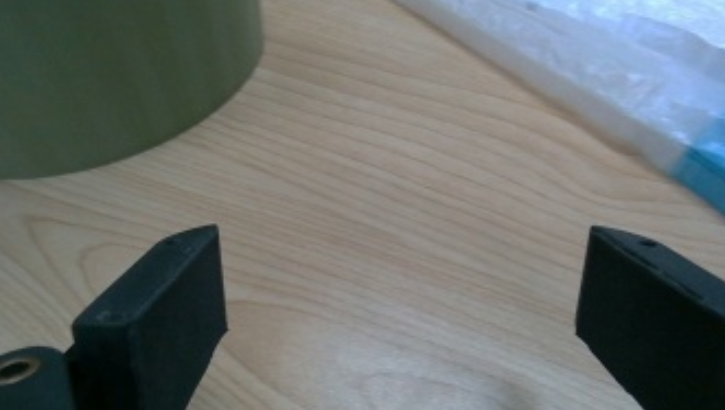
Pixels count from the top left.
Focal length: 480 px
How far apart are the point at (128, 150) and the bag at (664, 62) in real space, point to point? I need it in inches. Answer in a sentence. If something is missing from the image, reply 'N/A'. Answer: The distance of the point at (128, 150) from the bag at (664, 62) is about 7.8 in.
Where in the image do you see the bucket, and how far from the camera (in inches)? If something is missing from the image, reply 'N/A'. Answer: (71, 62), 5.8 in
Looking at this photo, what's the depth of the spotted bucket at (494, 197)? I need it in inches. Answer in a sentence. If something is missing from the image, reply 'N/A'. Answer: N/A
